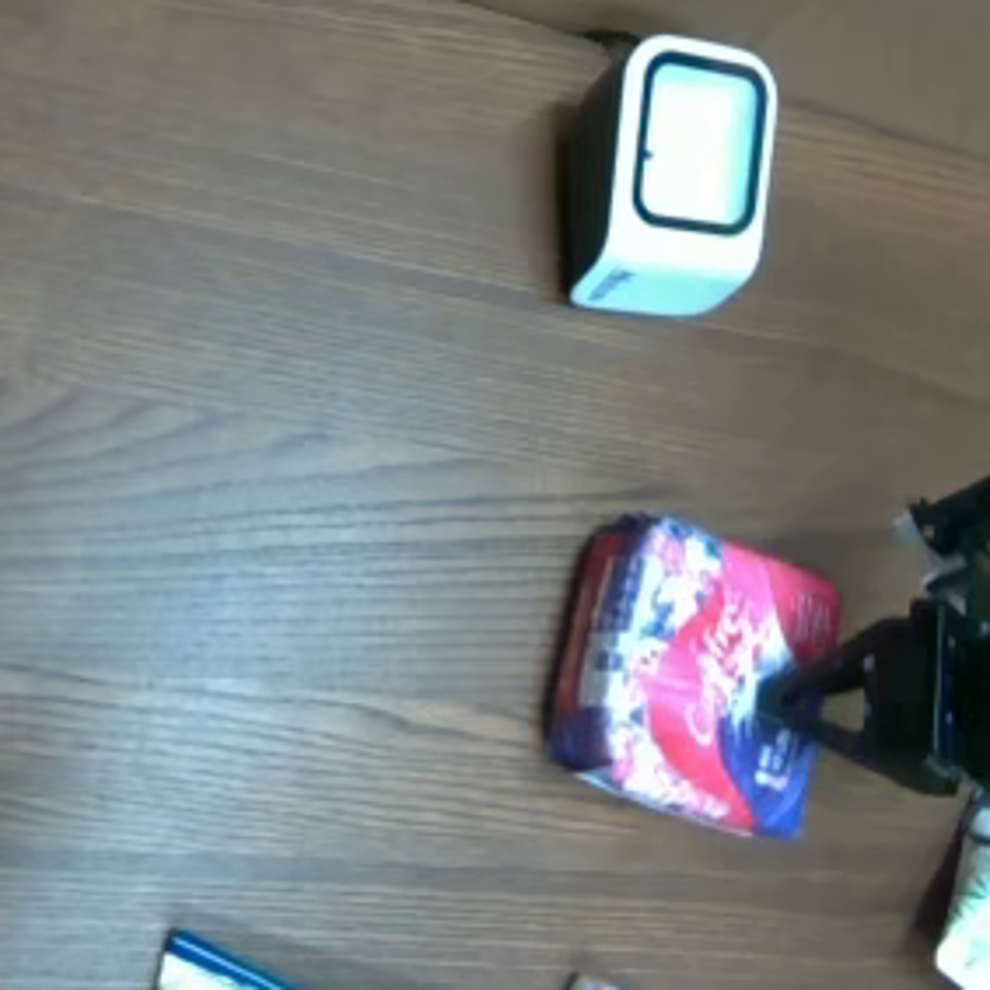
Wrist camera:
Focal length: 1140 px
Would cropping away the right half of the photo leave the white barcode scanner in it?
(1) no
(2) yes
1
When the small packet seen at x=701, y=617 is dragged toward the photo's centre, which side of it leads, right or left?
(1) right
(2) left
2
